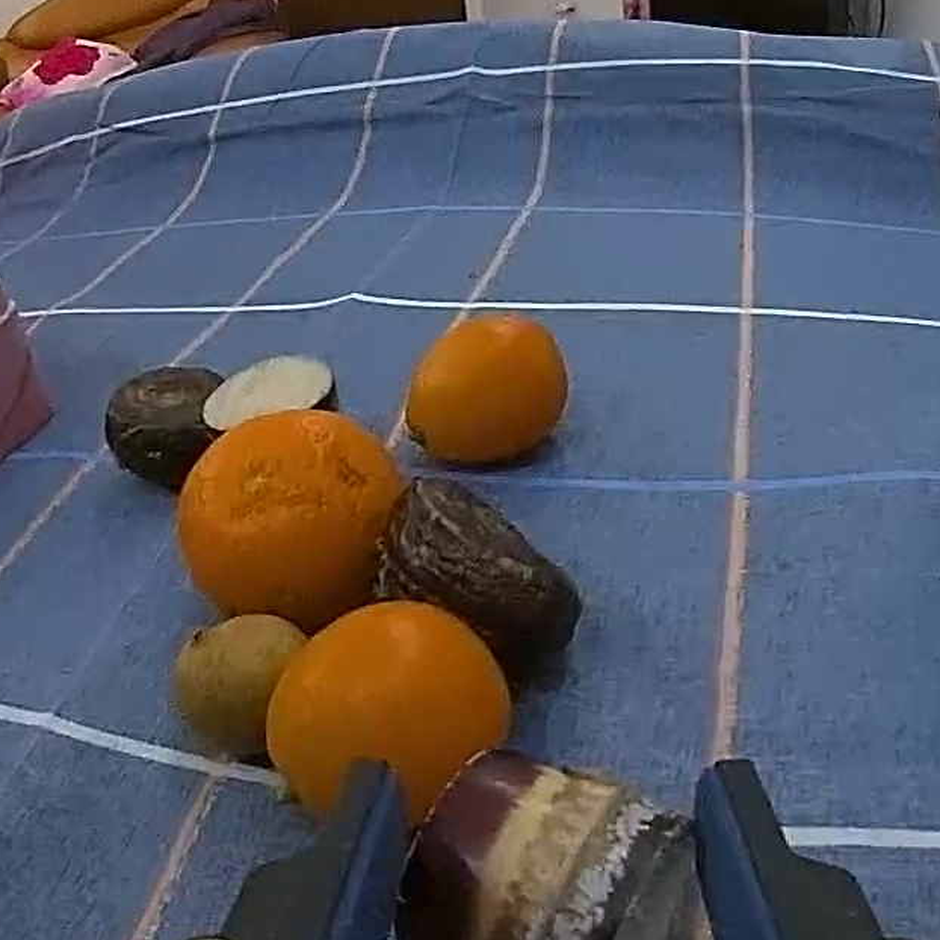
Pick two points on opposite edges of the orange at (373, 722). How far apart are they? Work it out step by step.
True size ≈ 3.8 cm
Endpoints: (296, 797), (469, 630)
Apparent size = sqrt((469 - 296)^2 + (797 - 630)^2) = 240 px
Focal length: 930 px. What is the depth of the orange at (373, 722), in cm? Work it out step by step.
Distance from the camera = focal length * true size / apparent size = 930 * 3.8 / 240 = 14.7 cm
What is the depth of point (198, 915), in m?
0.136
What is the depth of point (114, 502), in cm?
22.5
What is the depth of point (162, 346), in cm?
29.3
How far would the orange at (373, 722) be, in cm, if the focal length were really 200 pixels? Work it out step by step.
Distance from the camera = focal length * true size / apparent size = 200 * 3.8 / 240 = 3.2 cm
